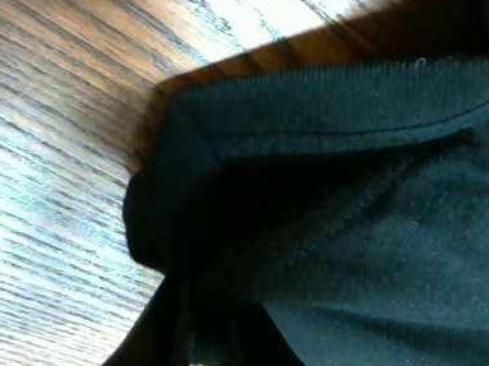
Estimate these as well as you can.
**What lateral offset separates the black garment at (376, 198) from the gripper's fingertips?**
4.3 cm right.

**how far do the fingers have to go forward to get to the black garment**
1.6 cm.

